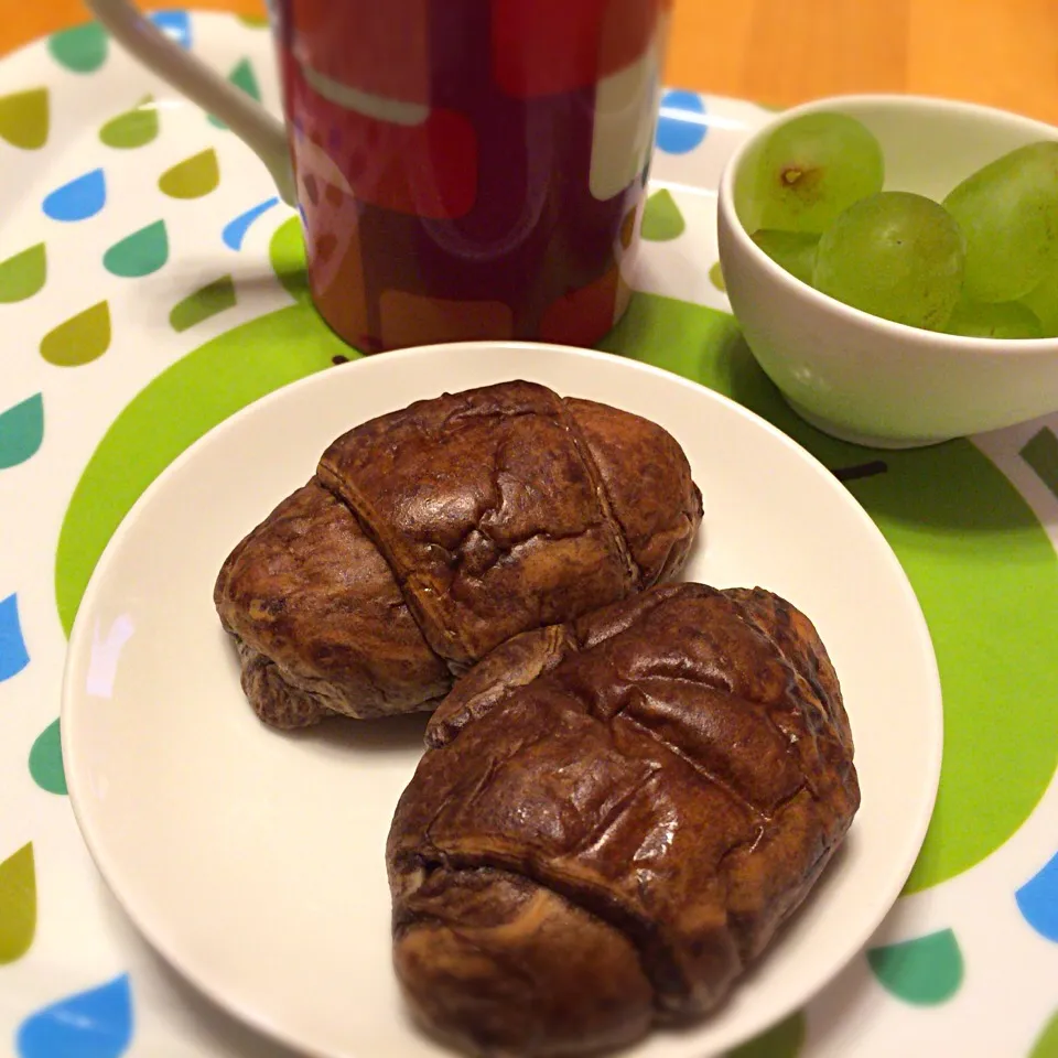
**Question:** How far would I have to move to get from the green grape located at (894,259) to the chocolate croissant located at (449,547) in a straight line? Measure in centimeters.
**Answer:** Approximately 10.5 centimeters.

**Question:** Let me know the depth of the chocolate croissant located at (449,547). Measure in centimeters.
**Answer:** Close to 28.5 centimeters.

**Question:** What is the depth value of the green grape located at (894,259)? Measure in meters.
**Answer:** Around 0.313 meters.

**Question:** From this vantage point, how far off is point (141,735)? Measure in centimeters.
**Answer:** That's 28.6 centimeters.

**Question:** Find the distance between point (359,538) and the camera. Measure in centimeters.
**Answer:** It's roughly 29.0 centimeters from the lens.

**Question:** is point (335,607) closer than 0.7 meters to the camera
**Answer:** yes

